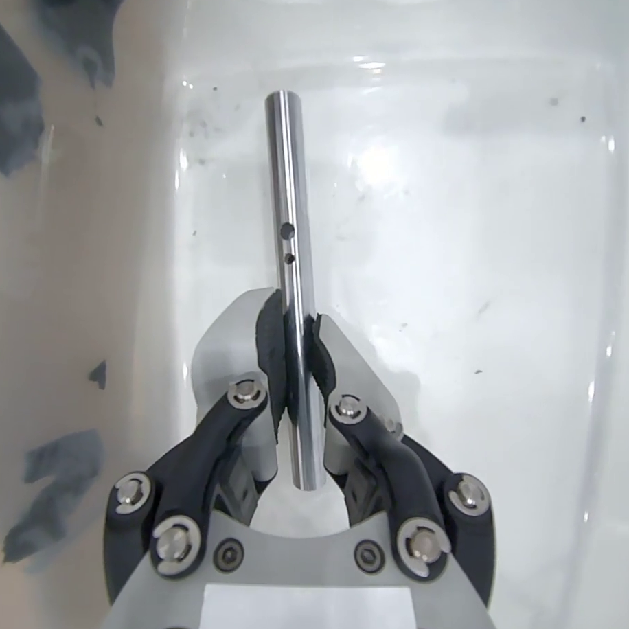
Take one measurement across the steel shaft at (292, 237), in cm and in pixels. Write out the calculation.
True span ≈ 15.3 cm
Opposite edges: (282, 90), (311, 490)
Apparent span = √((311 - 282)² + (490 - 90)²) = 401 px
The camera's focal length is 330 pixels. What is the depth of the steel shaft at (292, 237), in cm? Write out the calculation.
Depth = focal length · true span / apparent span = 330 · 15.3 / 401 = 12.6 cm
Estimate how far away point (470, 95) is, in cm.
11.9
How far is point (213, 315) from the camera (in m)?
0.141
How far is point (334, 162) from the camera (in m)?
0.129
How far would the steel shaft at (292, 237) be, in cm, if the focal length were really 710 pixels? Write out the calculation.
Depth = focal length · true span / apparent span = 710 · 15.3 / 401 = 27.1 cm
